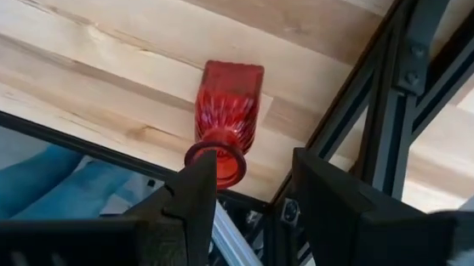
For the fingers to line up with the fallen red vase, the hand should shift 12 mm left.
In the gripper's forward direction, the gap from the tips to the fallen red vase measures 79 mm.
